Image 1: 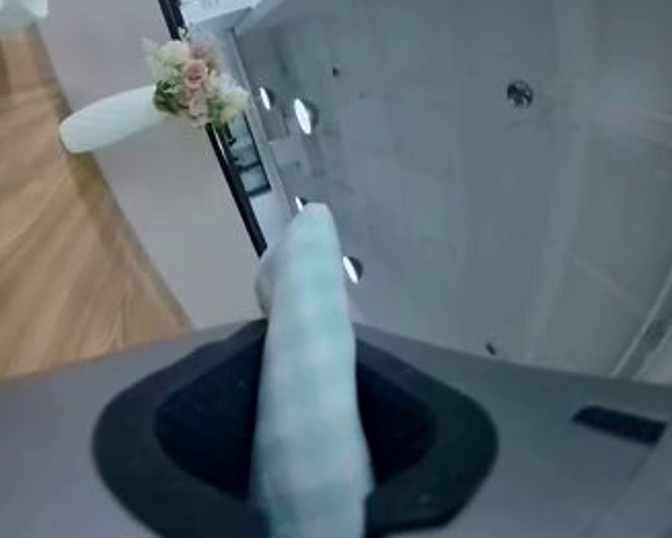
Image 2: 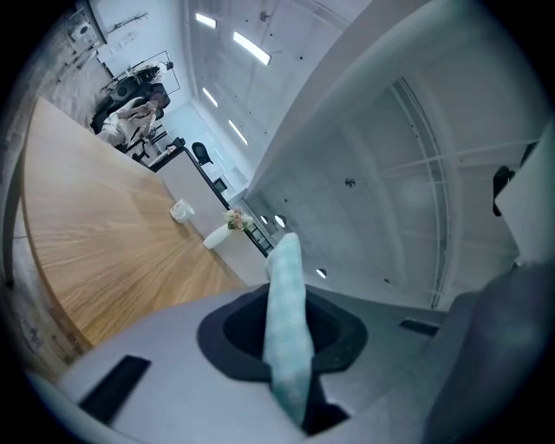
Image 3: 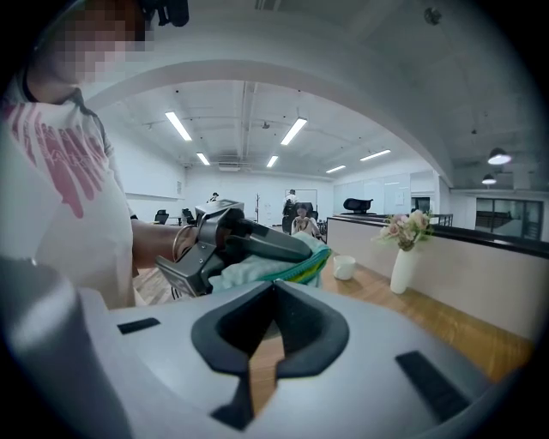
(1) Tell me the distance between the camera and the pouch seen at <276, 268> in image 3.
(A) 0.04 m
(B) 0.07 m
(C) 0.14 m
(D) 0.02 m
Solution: (C) 0.14 m
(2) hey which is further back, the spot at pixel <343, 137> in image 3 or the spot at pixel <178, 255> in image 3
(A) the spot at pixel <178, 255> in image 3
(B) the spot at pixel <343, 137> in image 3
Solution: (B) the spot at pixel <343, 137> in image 3
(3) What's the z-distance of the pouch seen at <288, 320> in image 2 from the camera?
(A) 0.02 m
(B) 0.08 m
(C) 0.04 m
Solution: (B) 0.08 m
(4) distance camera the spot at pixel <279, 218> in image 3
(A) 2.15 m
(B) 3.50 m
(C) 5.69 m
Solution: (C) 5.69 m
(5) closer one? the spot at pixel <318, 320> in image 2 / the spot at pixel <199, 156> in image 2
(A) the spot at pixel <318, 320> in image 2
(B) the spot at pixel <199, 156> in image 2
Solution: (A) the spot at pixel <318, 320> in image 2
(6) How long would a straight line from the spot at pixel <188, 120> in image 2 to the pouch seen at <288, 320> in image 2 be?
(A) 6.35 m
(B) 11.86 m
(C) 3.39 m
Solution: (A) 6.35 m
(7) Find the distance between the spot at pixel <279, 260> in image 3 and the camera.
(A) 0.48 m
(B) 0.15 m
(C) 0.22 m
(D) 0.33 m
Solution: (B) 0.15 m
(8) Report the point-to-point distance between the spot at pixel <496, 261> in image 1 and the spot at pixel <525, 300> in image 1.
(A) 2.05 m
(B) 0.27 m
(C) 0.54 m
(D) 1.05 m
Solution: (C) 0.54 m
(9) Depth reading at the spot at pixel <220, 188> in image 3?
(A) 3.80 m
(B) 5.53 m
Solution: (B) 5.53 m
